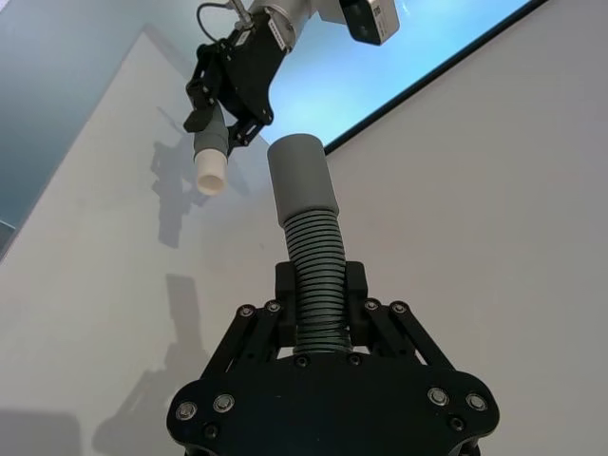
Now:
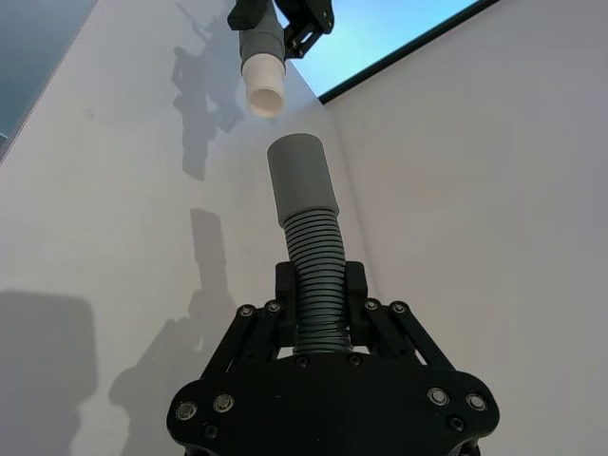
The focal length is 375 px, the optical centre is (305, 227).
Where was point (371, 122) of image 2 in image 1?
[343, 184]
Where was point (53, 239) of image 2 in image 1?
[47, 305]
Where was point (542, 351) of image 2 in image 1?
[517, 384]
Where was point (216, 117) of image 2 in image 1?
[190, 195]
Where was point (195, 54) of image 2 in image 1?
[172, 145]
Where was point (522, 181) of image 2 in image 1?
[479, 226]
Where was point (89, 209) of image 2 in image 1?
[78, 280]
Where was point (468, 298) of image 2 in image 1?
[444, 340]
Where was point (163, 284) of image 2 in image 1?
[140, 339]
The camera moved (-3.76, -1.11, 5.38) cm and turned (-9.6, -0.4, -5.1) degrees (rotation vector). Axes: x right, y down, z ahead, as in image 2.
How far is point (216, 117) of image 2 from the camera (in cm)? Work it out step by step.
Match in image 1: (190, 195)
Lens distortion: small
With the camera's turn undone = (190, 195) rotated by (9.6, 0.4, 5.1) degrees = (196, 120)
Shift in x = 196 - 216 = -20 px
Pixels from centre = 196 - 305 = -109 px
Depth = (focal length · move right - pixels from centre · move ahead) / shift = (375 · (-3.76) - (-109) · 5.38) / (-20) = (-1410 - (-586.42)) / (-20) = -823.58 / (-20) = 41.2 cm
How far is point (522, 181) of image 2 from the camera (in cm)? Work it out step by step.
Match in image 1: (479, 226)
Lens distortion: small
With the camera's turn undone = (479, 226) rotated by (9.6, 0.4, 5.1) degrees = (486, 178)
Shift in x = 486 - 522 = -36 px
Pixels from centre = 486 - 305 = 181 px
Depth = (focal length · move right - pixels from centre · move ahead) / shift = (375 · (-3.76) - 181 · 5.38) / (-36) = (-1410 - 973.78) / (-36) = -2383.78 / (-36) = 66.2 cm
